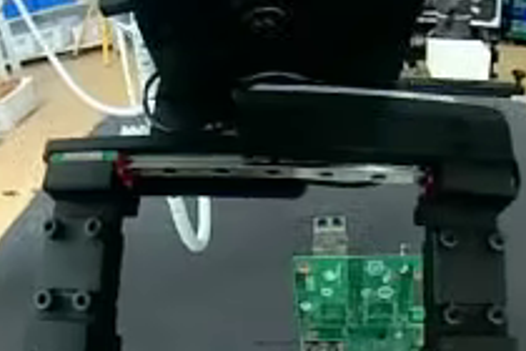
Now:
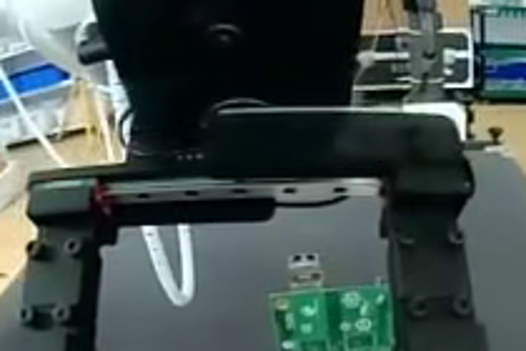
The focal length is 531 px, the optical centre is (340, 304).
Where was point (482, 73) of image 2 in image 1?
[509, 14]
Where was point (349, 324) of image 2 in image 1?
[370, 291]
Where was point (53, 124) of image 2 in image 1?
[69, 41]
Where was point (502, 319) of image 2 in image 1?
[519, 283]
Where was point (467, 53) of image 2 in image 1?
out of view
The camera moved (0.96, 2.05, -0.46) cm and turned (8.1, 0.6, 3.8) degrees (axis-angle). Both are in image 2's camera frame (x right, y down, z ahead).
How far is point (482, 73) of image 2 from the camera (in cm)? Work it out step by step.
Match in image 1: (509, 14)
Lens distortion: too large to triangulate
Estimated depth ≈ 342.4 cm
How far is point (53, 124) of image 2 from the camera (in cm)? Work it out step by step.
Match in image 1: (69, 41)
Lens distortion: too large to triangulate
Estimated depth ≈ 373.5 cm
